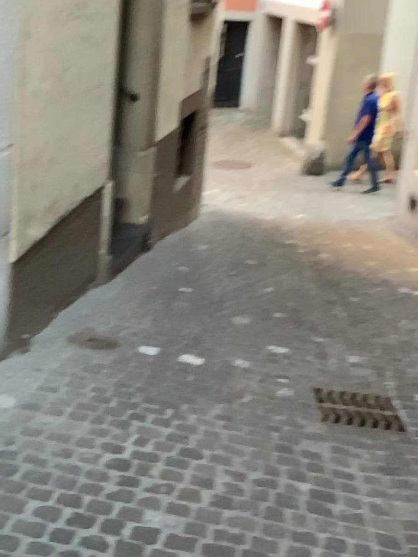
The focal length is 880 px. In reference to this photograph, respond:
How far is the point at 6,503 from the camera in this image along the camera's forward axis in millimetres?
2671

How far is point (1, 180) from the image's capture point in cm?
332

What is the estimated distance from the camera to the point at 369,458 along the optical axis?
11.5ft

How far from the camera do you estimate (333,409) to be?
392 cm

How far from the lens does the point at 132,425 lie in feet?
11.1

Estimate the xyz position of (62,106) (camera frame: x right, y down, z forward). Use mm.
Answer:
(-666, -783, 3921)

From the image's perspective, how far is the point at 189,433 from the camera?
3419mm

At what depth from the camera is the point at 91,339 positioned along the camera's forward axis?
422cm

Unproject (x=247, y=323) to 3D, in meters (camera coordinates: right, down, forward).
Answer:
(0.21, 0.25, 5.00)

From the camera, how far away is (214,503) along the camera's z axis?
2919 mm

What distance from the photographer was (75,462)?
3.00 m

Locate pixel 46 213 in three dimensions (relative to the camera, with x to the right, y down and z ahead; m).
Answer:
(-0.74, -0.30, 3.98)
